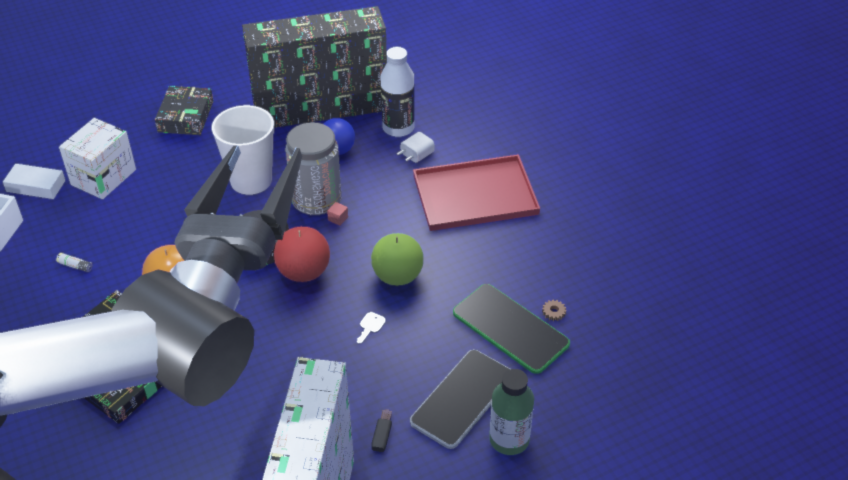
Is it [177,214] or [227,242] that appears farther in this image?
[177,214]

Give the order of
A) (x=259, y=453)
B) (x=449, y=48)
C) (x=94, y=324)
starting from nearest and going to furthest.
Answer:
(x=94, y=324), (x=259, y=453), (x=449, y=48)

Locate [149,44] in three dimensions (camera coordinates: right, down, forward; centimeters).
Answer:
(-47.7, -34.0, 195.6)

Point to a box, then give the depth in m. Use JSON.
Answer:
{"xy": [184, 110], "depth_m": 1.788}

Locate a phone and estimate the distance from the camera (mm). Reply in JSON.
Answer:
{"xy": [459, 399], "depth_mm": 1422}

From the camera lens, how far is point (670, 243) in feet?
5.320

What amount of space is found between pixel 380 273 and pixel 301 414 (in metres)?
0.386

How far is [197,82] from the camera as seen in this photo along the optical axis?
6.175 feet

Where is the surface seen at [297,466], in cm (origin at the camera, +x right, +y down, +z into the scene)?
(-12.8, 22.9, 113.7)

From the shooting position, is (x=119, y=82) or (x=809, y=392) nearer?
(x=809, y=392)

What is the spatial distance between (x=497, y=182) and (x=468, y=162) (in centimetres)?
5.6

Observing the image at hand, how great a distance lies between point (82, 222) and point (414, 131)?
0.528 m

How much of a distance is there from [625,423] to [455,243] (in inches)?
14.71

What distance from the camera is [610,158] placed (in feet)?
5.737

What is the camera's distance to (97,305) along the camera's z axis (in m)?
1.509

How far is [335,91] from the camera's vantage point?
177.6cm

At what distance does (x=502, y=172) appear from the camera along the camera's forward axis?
5.651 ft

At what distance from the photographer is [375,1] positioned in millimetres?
2045

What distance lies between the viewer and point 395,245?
5.011 feet
